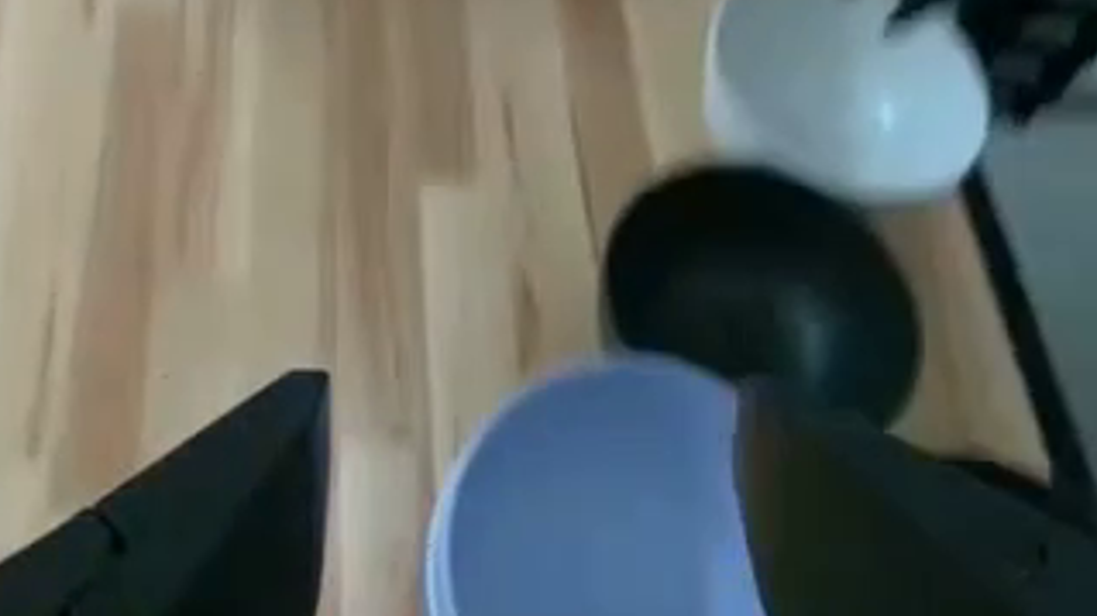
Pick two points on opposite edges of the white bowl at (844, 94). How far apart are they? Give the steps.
True span ≈ 15.4 cm
Opposite edges: (708, 31), (985, 136)
Span in pixels = √((985 − 708)² + (136 − 31)²) = 296 px
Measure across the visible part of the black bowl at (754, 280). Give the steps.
True span ≈ 14.7 cm
Opposite edges: (614, 233), (917, 325)
Span in pixels = √((917 − 614)² + (325 − 233)²) = 317 px
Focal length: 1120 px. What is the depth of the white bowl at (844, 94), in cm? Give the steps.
Distance from the camera = focal length × true span / span in pixels = 1120 × 15.4 / 296 = 58.3 cm
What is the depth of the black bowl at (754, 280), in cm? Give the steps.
Distance from the camera = focal length × true span / span in pixels = 1120 × 14.7 / 317 = 51.9 cm
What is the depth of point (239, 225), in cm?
56.9
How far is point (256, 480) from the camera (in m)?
0.081
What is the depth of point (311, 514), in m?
0.095
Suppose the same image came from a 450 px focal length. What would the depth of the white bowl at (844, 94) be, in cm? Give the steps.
Distance from the camera = focal length × true span / span in pixels = 450 × 15.4 / 296 = 23.4 cm
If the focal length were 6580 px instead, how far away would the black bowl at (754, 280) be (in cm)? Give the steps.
Distance from the camera = focal length × true span / span in pixels = 6580 × 14.7 / 317 = 305.1 cm
